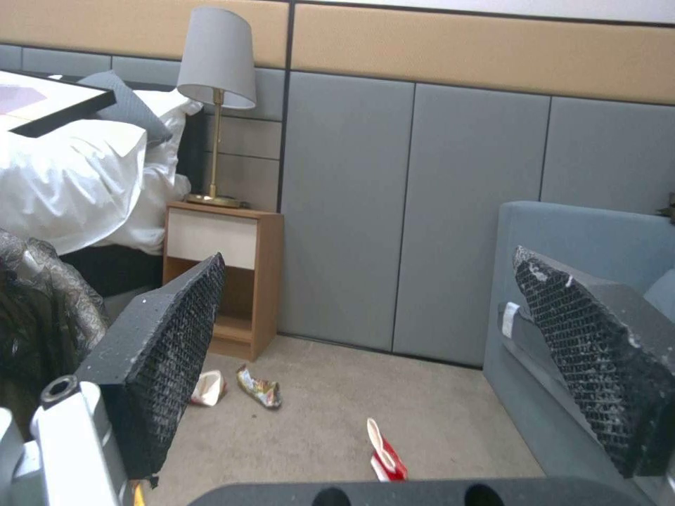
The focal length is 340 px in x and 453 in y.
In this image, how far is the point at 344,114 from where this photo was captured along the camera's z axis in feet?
4.812

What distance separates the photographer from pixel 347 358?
4.428 feet

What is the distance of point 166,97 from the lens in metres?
1.479

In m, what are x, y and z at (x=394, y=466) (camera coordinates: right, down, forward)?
(0.122, 0.355, 0.748)

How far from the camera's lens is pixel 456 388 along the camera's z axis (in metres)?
1.199

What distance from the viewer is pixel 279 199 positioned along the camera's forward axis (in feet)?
4.973

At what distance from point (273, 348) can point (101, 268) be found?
634 mm

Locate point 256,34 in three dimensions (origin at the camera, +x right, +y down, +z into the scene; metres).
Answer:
(-0.367, -0.735, 1.524)

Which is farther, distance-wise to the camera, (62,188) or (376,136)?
(376,136)

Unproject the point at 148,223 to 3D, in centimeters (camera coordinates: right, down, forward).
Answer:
(-65.6, -7.5, 117.1)

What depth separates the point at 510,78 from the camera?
1.379 meters

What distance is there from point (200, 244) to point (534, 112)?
135.0cm

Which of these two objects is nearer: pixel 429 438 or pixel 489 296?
pixel 429 438

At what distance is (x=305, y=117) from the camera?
4.892ft

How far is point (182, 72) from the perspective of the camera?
1.352m

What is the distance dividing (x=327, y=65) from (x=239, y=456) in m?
1.205

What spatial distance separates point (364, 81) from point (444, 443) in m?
1.094

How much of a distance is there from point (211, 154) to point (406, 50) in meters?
0.912

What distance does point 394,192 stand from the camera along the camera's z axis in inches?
56.91

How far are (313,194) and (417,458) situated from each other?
0.918 metres

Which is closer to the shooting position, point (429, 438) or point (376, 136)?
point (429, 438)
